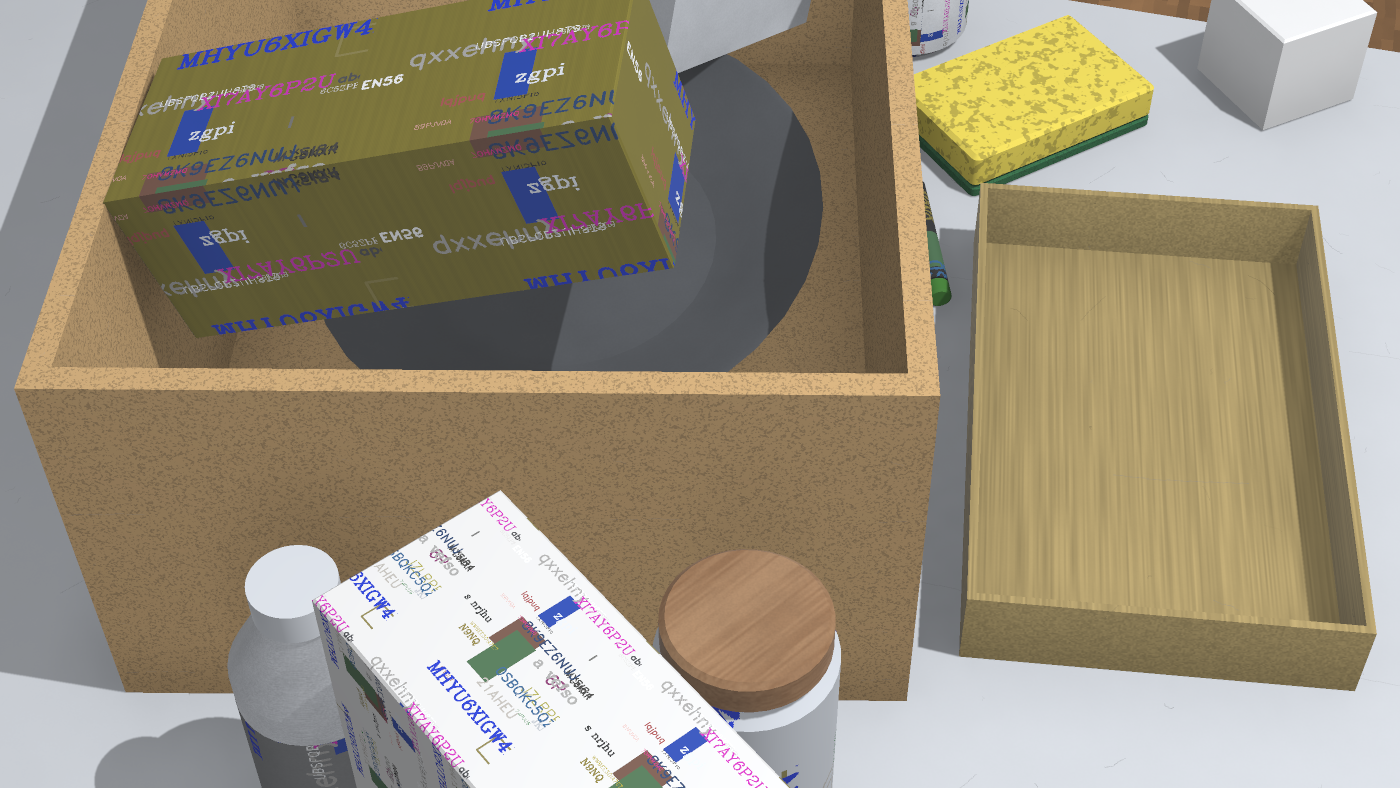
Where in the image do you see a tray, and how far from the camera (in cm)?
(1159, 442), 86.9 cm

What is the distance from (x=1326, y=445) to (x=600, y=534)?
0.33 metres

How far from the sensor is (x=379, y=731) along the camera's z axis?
1.873 feet

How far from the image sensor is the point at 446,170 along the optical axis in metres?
0.70

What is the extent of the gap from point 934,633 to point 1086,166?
0.972 ft

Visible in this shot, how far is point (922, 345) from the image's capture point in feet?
2.21

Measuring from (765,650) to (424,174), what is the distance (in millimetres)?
205

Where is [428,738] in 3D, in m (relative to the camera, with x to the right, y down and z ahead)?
(-0.070, 0.089, 0.531)

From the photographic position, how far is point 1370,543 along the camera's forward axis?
0.83 metres

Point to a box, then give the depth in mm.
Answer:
(408, 162), 698 mm

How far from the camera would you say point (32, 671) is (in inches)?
31.36

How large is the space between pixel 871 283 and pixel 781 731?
275mm

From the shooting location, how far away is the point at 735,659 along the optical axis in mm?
627

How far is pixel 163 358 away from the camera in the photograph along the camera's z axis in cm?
80.2

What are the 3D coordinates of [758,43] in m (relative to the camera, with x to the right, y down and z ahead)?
(0.030, -0.178, 1.040)

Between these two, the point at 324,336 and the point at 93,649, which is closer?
the point at 93,649

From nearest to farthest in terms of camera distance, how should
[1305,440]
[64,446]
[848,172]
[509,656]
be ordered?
1. [509,656]
2. [64,446]
3. [1305,440]
4. [848,172]

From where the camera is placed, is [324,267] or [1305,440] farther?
[1305,440]

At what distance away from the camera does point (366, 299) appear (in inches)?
29.60
